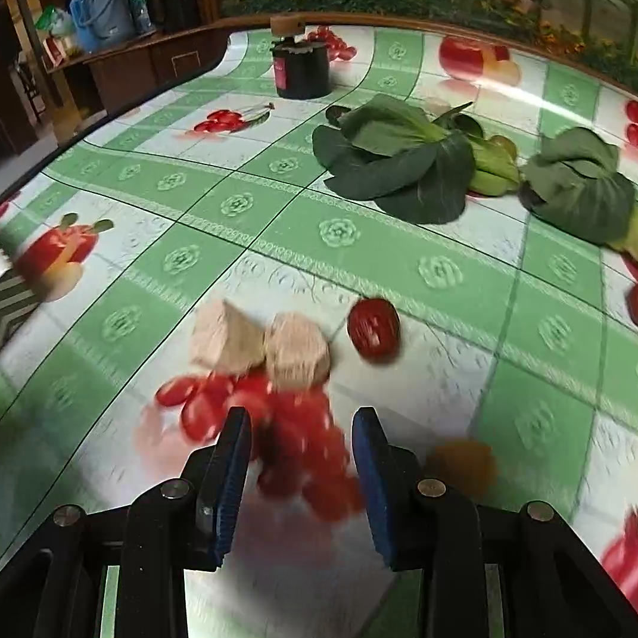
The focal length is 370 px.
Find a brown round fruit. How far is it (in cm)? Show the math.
Location: (373, 329)
Opposite edges: (373, 298), (373, 361)
Size in pixels = 361 - 298 = 63 px
Physical size: about 2.6 cm
Depth = focal length * physical size / size in pixels = 370 * 2.6 / 63 = 15.3 cm
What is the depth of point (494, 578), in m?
0.096
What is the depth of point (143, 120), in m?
0.344
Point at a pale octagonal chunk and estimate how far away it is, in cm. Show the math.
Location: (227, 339)
Opposite edges: (193, 330), (263, 346)
Size in pixels = sqrt((263 - 193)^2 + (346 - 330)^2) = 72 px
Physical size: about 2.8 cm
Depth = focal length * physical size / size in pixels = 370 * 2.8 / 72 = 14.4 cm
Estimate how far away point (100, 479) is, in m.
0.129
